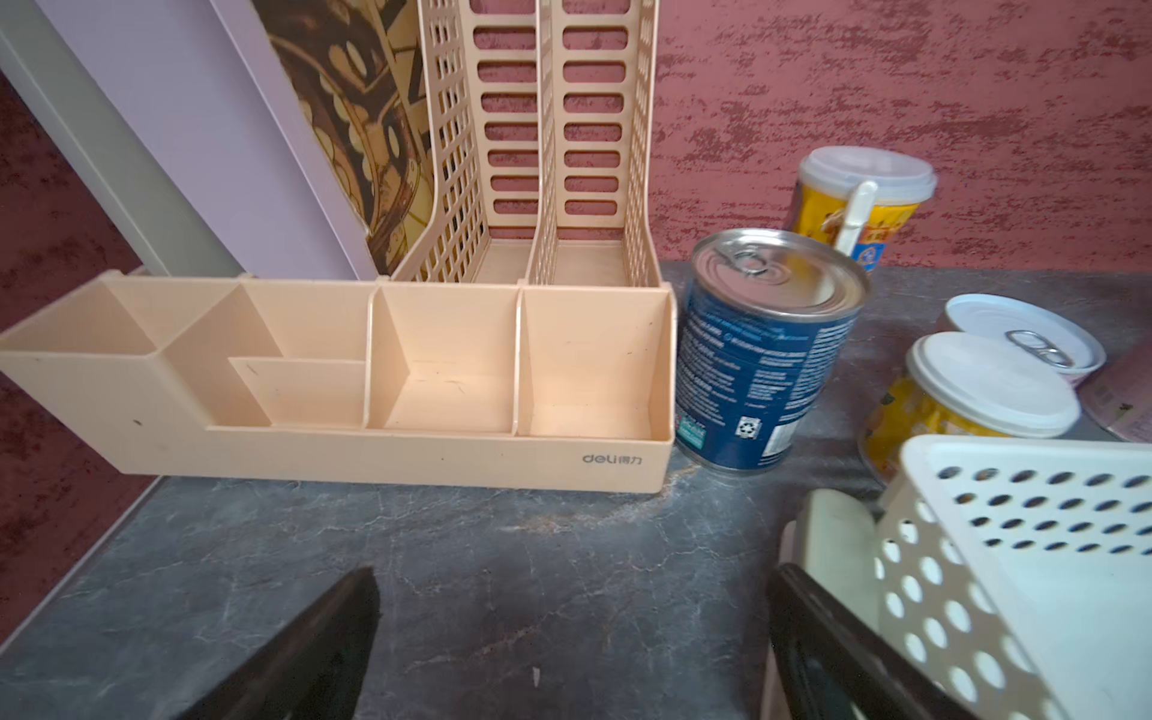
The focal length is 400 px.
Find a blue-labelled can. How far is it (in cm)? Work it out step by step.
Position in the image: (777, 293)
Opposite edges: (685, 314), (824, 383)
Apparent span = √((824 - 685)² + (383 - 314)²) = 155 px
Physical span ≈ 7.5 cm
Depth = focal length · physical span / apparent span = 400 · 7.5 / 155 = 19.4 cm
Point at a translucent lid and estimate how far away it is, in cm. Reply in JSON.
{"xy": [834, 168], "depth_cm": 21.8}
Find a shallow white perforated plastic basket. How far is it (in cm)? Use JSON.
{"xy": [1014, 531], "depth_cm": 18.9}
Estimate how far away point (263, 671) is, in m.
0.065
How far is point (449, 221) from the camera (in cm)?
33.8
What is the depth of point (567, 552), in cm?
21.3
